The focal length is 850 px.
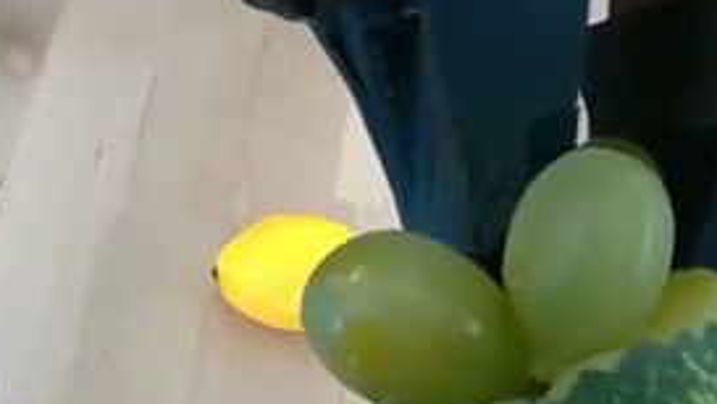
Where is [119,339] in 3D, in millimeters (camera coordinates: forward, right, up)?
(381, -100, -60)

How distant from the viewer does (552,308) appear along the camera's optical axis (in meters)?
0.091

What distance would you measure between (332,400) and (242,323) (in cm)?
5.2

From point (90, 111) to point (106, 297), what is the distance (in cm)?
9.3

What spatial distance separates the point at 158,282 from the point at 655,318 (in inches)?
12.79

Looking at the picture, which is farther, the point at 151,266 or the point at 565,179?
the point at 151,266

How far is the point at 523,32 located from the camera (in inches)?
3.80

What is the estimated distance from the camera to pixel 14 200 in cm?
40.2

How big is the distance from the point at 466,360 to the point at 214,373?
303 mm

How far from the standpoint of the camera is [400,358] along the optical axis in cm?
9.1

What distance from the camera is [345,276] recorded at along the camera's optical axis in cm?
9.4

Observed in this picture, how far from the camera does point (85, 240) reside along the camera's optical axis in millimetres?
399

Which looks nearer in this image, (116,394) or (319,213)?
(116,394)

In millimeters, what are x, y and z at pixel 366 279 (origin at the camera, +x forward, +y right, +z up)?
(93, 1, -8)

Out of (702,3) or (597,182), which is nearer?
(597,182)

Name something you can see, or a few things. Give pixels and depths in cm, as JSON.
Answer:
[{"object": "grapes", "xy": [579, 255], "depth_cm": 8.9}]

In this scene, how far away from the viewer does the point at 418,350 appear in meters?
0.091

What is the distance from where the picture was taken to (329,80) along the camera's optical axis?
45.6 centimetres
